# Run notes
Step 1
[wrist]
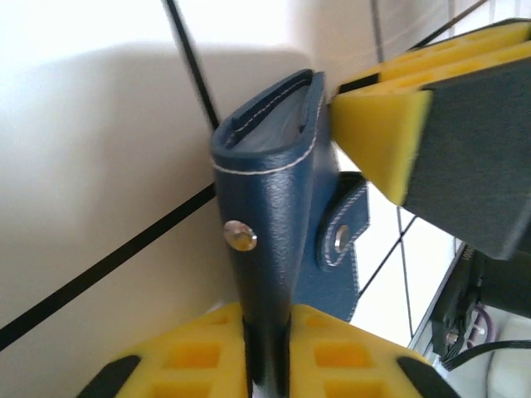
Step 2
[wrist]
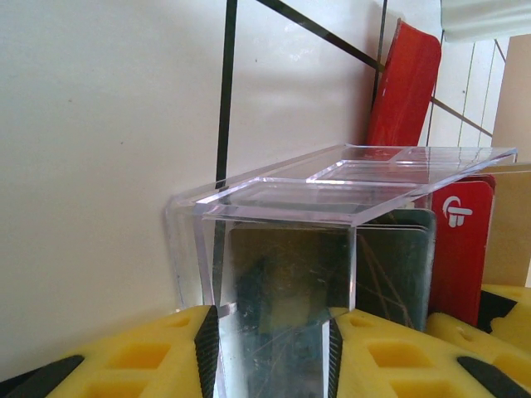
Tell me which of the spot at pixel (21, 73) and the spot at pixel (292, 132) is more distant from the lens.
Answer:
the spot at pixel (292, 132)
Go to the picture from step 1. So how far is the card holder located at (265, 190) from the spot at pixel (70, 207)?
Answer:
4.4 centimeters
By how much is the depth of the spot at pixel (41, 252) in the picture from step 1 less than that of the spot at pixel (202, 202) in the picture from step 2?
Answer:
2.9 centimeters
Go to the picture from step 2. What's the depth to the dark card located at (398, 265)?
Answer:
8.7 centimeters
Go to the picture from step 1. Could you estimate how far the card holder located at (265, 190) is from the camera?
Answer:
5.4 centimeters
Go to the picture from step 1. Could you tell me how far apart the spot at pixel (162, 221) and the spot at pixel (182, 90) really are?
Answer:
3.4 centimeters
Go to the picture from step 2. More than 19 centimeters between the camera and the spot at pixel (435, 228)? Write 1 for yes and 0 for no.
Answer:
0
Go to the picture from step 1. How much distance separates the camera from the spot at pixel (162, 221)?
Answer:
8.4 centimeters
